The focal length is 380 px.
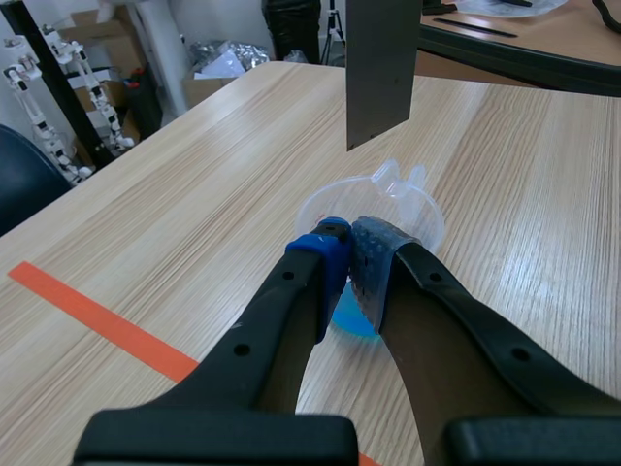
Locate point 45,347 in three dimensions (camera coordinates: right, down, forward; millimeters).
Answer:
(-216, 86, 304)

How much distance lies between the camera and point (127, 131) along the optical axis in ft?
6.581

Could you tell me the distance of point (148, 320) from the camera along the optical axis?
0.312 meters

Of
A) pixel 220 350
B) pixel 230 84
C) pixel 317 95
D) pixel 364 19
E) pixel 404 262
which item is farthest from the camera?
pixel 230 84

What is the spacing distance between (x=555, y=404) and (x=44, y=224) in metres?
0.500

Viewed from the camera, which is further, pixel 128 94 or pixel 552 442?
pixel 128 94

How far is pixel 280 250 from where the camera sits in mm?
354

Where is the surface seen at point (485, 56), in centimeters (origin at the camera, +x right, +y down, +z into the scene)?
(29.0, -30.9, 63.8)

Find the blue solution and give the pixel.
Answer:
(350,316)

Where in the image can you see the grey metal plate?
(380,69)

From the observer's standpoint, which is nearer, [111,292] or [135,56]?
[111,292]

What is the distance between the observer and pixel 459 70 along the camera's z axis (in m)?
0.695

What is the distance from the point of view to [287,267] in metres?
0.085

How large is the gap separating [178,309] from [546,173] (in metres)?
0.386

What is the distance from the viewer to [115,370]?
28.2 cm

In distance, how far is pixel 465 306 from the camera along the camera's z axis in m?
0.070

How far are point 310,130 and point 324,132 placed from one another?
0.070 feet

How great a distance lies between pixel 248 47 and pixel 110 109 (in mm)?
890

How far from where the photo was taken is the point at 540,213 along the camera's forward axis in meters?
0.353

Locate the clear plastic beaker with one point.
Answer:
(320, 204)
